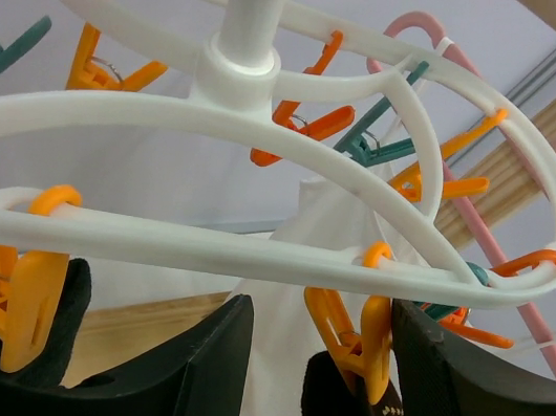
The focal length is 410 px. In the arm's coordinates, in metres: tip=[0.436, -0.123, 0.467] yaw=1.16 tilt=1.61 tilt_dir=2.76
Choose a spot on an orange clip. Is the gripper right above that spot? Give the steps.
Orange clip: at (360, 341)
Where the gripper would land: (317, 304)
Offset right in the image ≈ 0.012 m
Offset up in the image ≈ -0.015 m
Image right, in the arm's axes = (cos(yaw), sin(yaw)) = (cos(1.16), sin(1.16)) = (0.399, 0.917)
Image up, in the arm's axes = (-sin(yaw), cos(yaw)) = (-0.917, 0.399)
Move = offset right × image right + offset up × image up = 0.012 × (0.399, 0.917) + (-0.015) × (-0.917, 0.399) = (0.019, 0.005) m
Goal = tip + move = (0.436, -0.123) + (0.019, 0.005) = (0.455, -0.118) m
Length of the move = √(0.019² + 0.005²) = 0.01965 m
Lined up (within 0.02 m)? 0.01965 < 0.02, so yes
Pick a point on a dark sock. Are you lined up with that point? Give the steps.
Dark sock: at (70, 308)
Where the gripper would land: (317, 304)
Offset right in the image ≈ -0.075 m
Offset up in the image ≈ -0.012 m
Image right, in the arm's axes = (cos(yaw), sin(yaw)) = (cos(1.16), sin(1.16)) = (0.399, 0.917)
Image up, in the arm's axes = (-sin(yaw), cos(yaw)) = (-0.917, 0.399)
Move = offset right × image right + offset up × image up = -0.075 × (0.399, 0.917) + (-0.012) × (-0.917, 0.399) = (-0.019, -0.074) m
Goal = tip + move = (0.436, -0.123) + (-0.019, -0.074) = (0.417, -0.197) m
Length of the move = √((-0.019)² + (-0.074)²) = 0.076 m
Lined up (within 0.02 m)? 0.076 ≥ 0.02, so no
